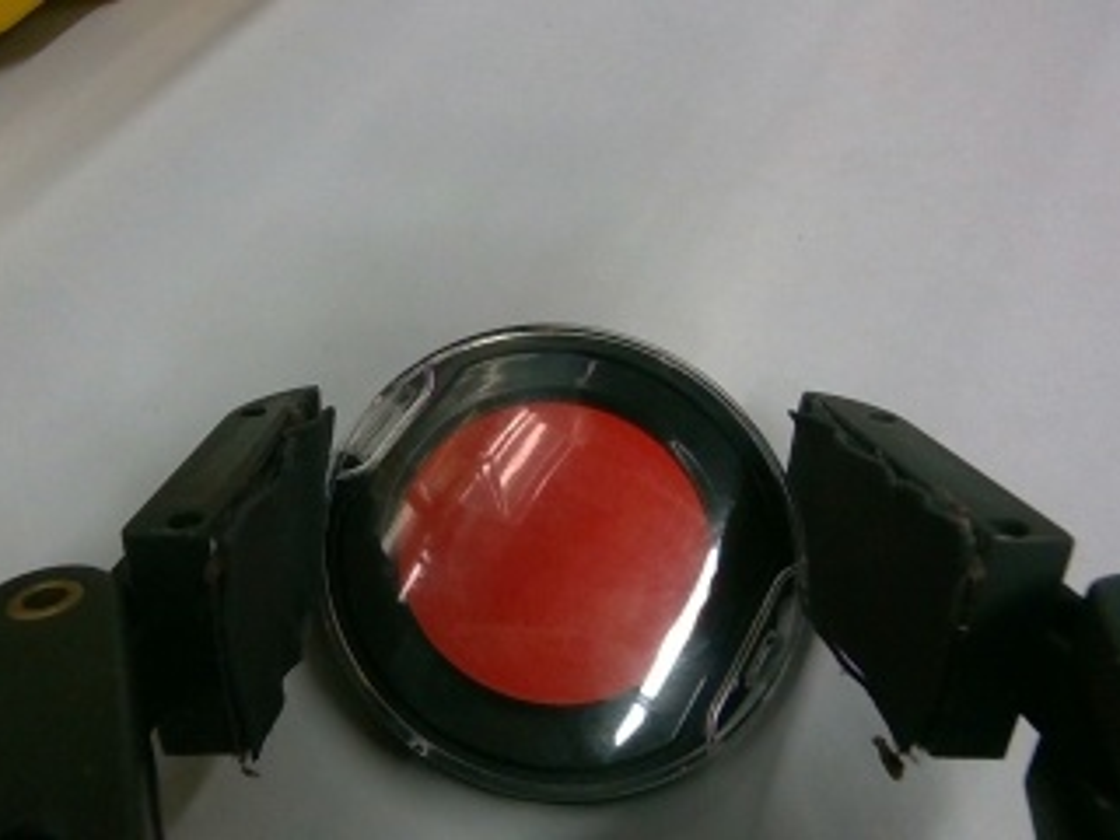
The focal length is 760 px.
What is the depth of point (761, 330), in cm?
12.0
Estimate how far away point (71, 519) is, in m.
0.10
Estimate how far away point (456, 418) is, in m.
0.09
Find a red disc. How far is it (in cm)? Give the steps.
Location: (551, 533)
Opposite edges: (466, 674), (633, 423)
Apparent size = sqrt((633 - 466)**2 + (674 - 423)**2) = 301 px
Physical size ~ 3.6 cm
Distance from the camera = focal length * physical size / apparent size = 760 * 3.6 / 301 = 9.1 cm
